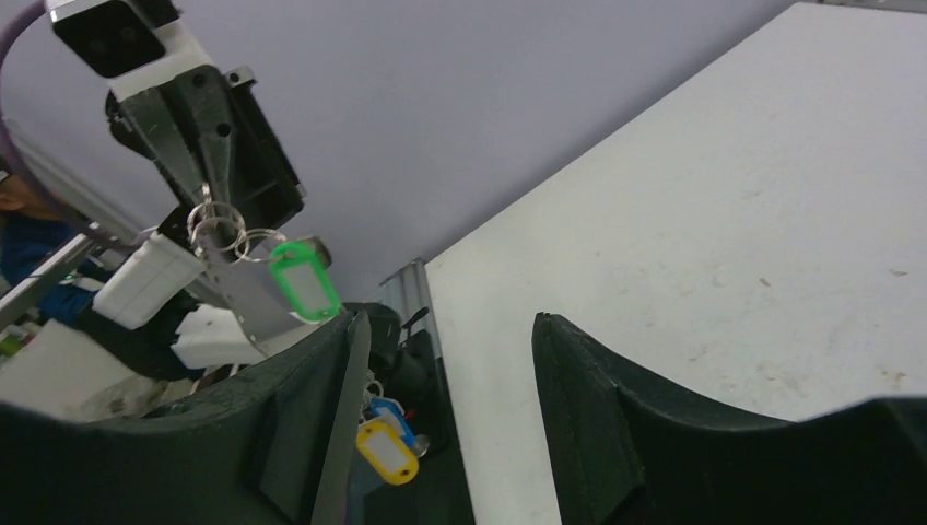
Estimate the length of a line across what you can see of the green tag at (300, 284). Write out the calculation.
True span ≈ 2.2 cm
Endpoints: (285, 294), (324, 269)
Span in pixels = √((324 − 285)² + (294 − 269)²) = 46 px
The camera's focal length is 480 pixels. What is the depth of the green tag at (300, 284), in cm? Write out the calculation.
Distance = focal length × true span / span in pixels = 480 × 2.2 / 46 = 23.0 cm
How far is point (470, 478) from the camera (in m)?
0.483
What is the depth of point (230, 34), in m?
0.604
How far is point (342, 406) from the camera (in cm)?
11.5
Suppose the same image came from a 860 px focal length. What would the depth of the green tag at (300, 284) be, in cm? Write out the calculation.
Distance = focal length × true span / span in pixels = 860 × 2.2 / 46 = 41.1 cm
